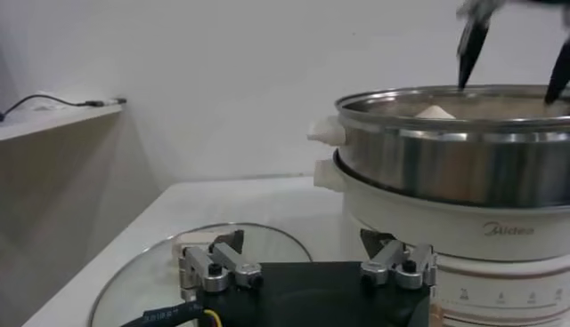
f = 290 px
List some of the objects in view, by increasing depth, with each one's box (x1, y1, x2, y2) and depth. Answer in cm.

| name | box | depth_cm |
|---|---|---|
| white electric cooker | [309, 85, 570, 327] | 23.5 |
| glass lid | [88, 223, 312, 327] | 40.3 |
| white food piece | [416, 106, 456, 119] | 41.2 |

